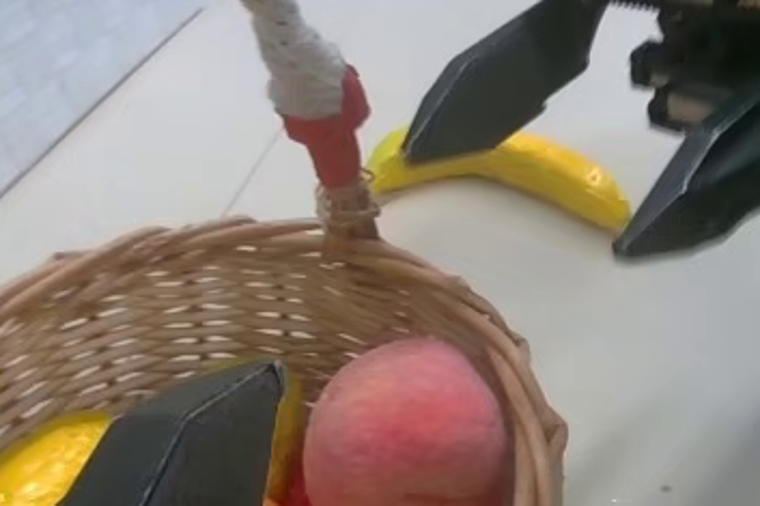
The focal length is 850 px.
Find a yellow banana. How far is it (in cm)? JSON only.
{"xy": [532, 164], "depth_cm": 44.1}
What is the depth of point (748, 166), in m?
0.182
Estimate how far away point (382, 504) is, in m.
0.211
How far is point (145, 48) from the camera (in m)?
0.635
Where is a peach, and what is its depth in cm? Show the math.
Pixel: (407, 444)
Opposite edges: (304, 448), (509, 448)
Span in pixels = 509 − 304 = 205 px
Real span ≈ 5.4 cm
Distance from the camera = focal length × real span ÷ span in pixels = 850 × 5.4 ÷ 205 = 22.4 cm
